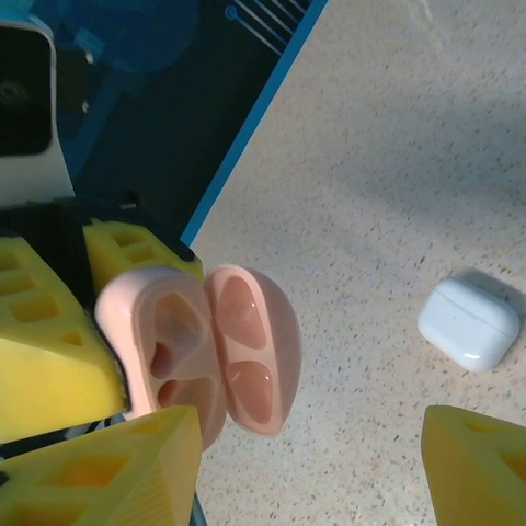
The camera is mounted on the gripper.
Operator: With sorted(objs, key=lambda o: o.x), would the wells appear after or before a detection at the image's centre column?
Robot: Before.
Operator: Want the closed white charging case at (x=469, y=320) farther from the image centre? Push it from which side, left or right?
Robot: Left.
